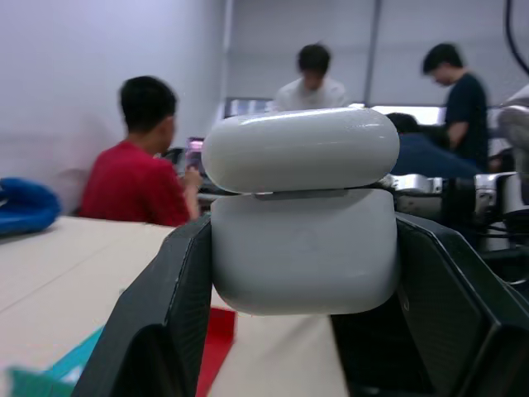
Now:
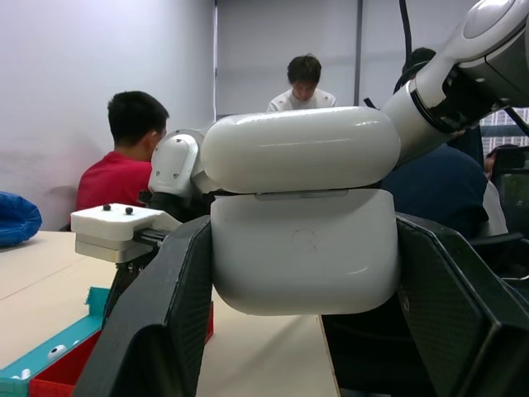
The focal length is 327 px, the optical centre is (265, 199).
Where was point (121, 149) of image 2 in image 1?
[134, 136]
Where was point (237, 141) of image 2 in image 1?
moved
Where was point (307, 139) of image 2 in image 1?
moved
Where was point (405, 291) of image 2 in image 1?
on the gripper
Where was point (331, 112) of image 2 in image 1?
on the gripper
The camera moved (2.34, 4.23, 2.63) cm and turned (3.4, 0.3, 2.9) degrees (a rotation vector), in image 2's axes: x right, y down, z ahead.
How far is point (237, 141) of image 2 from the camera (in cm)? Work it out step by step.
In image 1: it moved, so can't triangulate
Estimated depth ≈ 8.0 cm
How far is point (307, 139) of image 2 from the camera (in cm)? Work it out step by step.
In image 1: it moved, so can't triangulate
Estimated depth ≈ 7.9 cm
